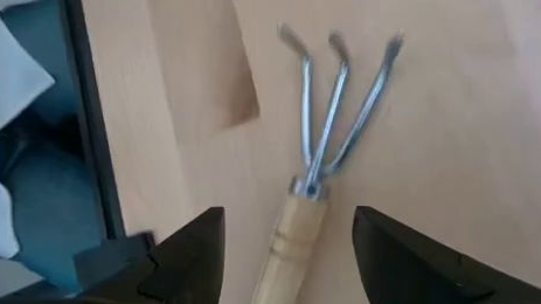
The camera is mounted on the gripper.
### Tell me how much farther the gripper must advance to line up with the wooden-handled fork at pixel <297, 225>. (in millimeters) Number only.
35

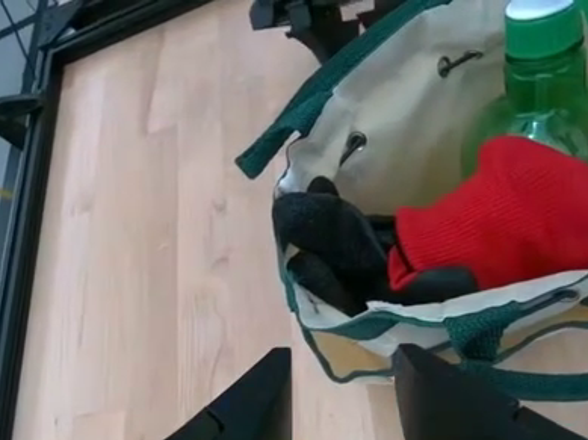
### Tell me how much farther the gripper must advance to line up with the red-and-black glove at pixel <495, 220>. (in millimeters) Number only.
97

